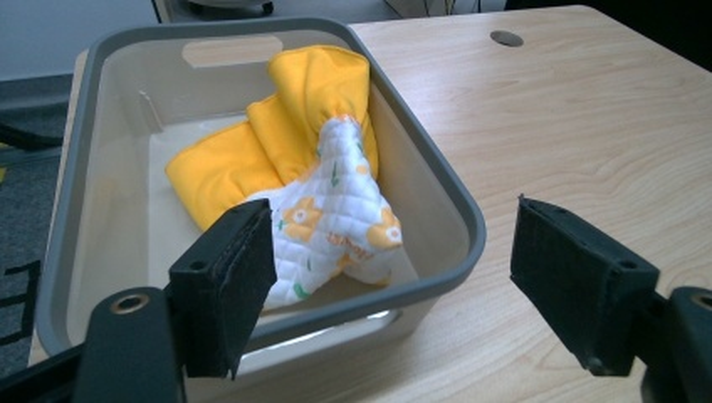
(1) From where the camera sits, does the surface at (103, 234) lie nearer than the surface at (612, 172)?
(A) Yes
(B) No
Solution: A
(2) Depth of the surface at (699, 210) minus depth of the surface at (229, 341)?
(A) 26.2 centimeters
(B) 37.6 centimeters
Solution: A
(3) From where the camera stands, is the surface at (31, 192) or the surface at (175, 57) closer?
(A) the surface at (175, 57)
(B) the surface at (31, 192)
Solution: A
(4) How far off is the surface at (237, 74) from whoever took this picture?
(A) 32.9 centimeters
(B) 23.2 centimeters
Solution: A
